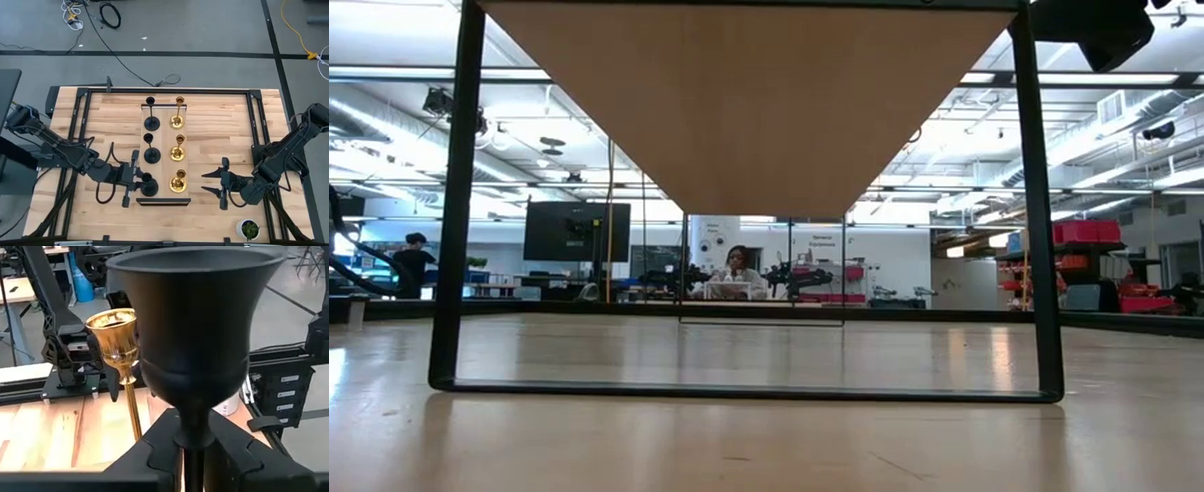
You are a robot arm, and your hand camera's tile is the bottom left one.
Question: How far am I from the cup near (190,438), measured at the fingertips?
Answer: 0.031 metres from the fingertips.

